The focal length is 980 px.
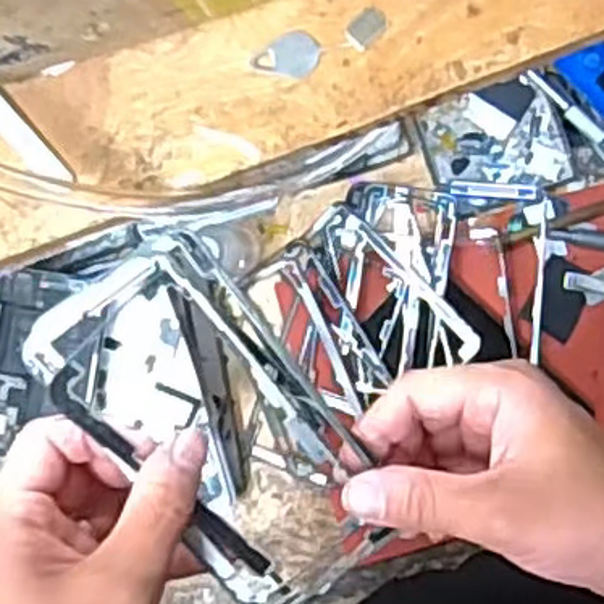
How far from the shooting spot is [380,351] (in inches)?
26.31

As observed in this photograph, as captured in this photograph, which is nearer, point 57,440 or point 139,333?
point 57,440

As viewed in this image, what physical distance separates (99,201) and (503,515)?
0.187 m

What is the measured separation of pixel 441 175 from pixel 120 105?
40.4cm

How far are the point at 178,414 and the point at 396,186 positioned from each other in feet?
0.694

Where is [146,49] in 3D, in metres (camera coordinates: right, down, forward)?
(-0.048, -0.078, 0.306)

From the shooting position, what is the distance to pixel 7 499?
15.15 inches

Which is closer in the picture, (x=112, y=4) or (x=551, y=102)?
(x=112, y=4)

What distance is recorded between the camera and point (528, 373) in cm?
39.9

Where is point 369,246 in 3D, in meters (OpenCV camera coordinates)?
(0.047, -0.039, 0.675)

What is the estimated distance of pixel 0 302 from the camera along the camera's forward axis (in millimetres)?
680

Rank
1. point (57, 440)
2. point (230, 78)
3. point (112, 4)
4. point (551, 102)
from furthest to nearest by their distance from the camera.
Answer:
point (551, 102), point (57, 440), point (230, 78), point (112, 4)

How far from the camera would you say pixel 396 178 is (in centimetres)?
68.5

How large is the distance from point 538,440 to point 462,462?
6.3cm

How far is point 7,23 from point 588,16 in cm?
16.4

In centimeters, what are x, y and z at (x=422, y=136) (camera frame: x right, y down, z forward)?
(8.4, -11.6, 67.8)

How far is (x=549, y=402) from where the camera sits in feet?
1.273

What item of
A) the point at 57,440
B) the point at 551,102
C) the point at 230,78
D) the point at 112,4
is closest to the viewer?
the point at 112,4

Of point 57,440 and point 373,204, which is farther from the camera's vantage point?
point 373,204

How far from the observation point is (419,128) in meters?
0.677

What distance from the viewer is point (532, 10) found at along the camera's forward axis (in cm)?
28.6

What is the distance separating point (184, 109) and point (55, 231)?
5.4 centimetres

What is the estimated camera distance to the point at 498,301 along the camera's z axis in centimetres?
66.0
